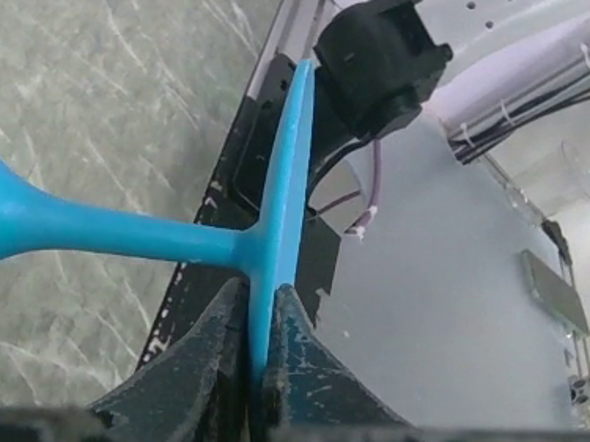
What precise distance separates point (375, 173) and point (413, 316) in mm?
148

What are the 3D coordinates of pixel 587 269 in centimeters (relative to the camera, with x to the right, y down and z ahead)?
(55.0, 9.2, 127.6)

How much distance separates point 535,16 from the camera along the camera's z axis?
46.7cm

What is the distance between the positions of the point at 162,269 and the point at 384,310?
218 millimetres

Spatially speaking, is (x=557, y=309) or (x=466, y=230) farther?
(x=557, y=309)

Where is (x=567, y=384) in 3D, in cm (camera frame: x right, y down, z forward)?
(31.0, 18.6, 77.3)

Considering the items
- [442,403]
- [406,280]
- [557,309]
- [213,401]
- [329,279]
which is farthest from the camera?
[557,309]

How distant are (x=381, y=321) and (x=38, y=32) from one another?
0.328 m

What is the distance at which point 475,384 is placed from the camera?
24.11 inches

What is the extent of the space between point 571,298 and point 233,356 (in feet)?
2.881

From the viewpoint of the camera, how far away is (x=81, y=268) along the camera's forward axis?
14.33 inches

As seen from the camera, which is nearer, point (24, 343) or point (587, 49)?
point (24, 343)

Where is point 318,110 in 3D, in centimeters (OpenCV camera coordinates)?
(1.7, -7.9, 48.8)

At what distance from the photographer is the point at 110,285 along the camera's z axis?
37.3 cm

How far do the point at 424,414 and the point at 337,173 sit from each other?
8.39 inches

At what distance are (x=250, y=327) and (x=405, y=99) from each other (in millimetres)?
368

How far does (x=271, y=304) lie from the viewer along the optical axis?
127 mm

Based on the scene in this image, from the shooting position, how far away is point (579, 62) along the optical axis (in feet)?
2.467

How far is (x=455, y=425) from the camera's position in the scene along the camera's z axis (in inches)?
21.96

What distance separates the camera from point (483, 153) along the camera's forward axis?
2.890 ft

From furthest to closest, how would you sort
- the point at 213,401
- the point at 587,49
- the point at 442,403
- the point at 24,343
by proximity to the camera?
the point at 587,49
the point at 442,403
the point at 24,343
the point at 213,401

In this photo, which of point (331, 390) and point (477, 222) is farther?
point (477, 222)

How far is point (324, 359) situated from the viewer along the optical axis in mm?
100
